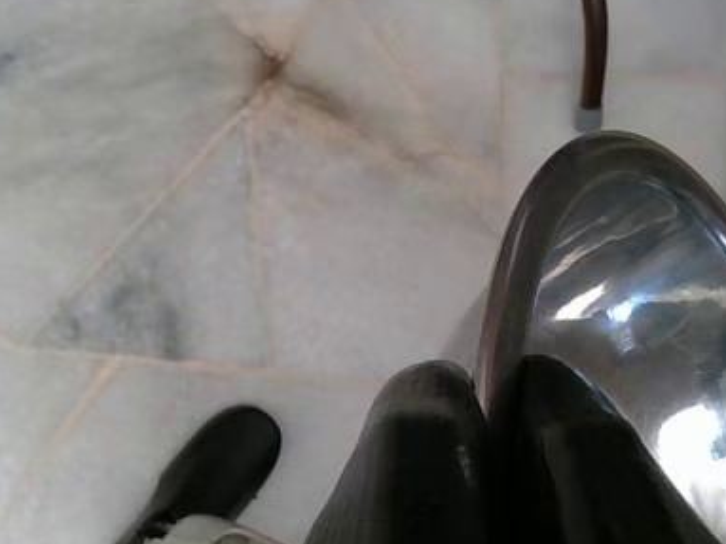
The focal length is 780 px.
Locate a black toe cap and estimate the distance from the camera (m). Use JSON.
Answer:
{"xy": [194, 480], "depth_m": 0.588}

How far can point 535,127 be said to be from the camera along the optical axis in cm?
74.6

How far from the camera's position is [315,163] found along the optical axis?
687 millimetres

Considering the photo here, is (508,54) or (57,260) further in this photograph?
(508,54)

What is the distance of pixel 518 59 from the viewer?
74.7cm

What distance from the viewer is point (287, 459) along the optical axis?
2.157 ft

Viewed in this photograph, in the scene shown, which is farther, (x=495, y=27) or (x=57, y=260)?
(x=495, y=27)

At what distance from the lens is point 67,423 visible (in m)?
0.619

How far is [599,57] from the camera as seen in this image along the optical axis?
0.696 m

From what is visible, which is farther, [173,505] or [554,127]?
[554,127]

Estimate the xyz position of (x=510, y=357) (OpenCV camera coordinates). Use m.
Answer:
(0.018, 0.010, 0.092)

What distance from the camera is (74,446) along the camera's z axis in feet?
2.031

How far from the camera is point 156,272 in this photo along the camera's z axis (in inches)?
25.45

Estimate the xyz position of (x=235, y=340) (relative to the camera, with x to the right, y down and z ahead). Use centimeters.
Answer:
(-10.6, 5.9, 65.6)

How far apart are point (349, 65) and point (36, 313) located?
33.6cm

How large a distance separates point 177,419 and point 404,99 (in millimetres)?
346

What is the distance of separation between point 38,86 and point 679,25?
0.628 meters

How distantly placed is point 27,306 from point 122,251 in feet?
0.272
